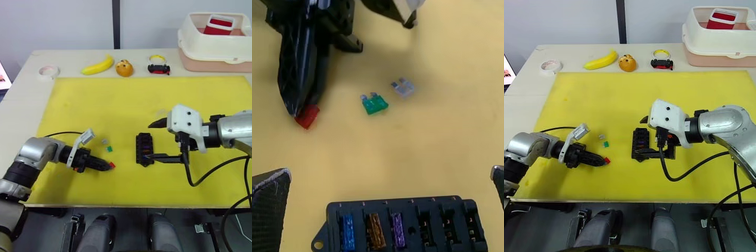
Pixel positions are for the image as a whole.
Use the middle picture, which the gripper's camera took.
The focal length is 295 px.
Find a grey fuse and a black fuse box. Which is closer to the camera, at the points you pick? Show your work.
Grey fuse: pixel (404, 87), depth ≈ 25.7 cm
Black fuse box: pixel (412, 248), depth ≈ 16.6 cm
Depths: 16.6 < 25.7
Closer: black fuse box
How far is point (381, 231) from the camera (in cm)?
16.5
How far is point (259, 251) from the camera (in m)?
0.07
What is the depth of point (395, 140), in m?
0.23
